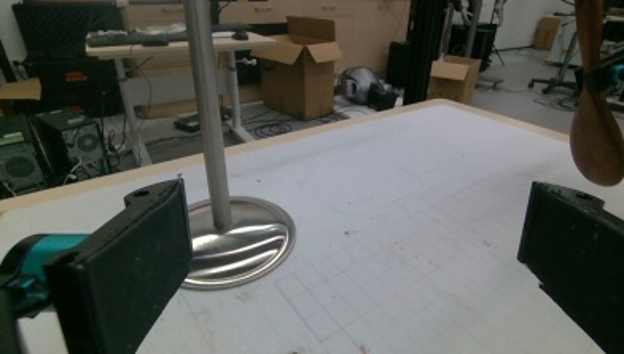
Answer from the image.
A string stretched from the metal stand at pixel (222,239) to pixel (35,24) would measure 2.99 m.
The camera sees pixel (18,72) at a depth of 2.57 m.
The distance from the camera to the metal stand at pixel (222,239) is 0.35 m.
